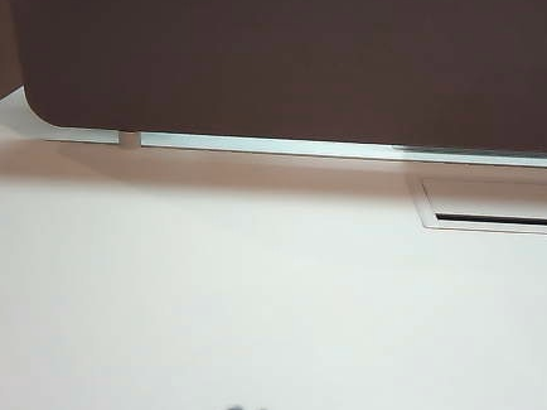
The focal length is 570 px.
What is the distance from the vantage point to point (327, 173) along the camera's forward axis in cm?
60.6

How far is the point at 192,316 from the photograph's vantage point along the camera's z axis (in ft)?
1.268

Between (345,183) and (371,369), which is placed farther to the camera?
(345,183)

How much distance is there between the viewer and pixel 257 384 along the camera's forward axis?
0.332 meters

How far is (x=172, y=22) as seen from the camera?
557mm

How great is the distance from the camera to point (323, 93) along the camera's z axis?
0.585m

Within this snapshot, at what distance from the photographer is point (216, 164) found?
0.619 meters

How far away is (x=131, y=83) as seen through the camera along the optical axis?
1.951 feet

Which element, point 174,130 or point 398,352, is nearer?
point 398,352

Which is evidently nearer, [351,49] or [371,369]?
[371,369]

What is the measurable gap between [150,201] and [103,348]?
0.664 feet

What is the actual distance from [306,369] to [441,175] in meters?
0.335

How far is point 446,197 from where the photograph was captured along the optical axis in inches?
21.99

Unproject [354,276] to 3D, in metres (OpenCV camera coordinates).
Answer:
(0.062, 0.055, 0.431)

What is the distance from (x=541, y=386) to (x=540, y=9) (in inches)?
14.23

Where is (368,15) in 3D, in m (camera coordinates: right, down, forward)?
(0.090, -0.180, 0.540)

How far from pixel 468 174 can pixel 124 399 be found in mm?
437

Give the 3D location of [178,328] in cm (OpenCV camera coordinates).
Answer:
(-6.1, 8.0, 37.4)

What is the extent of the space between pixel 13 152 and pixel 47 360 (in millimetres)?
351

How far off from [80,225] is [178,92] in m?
0.181

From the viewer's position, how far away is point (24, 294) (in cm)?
40.5
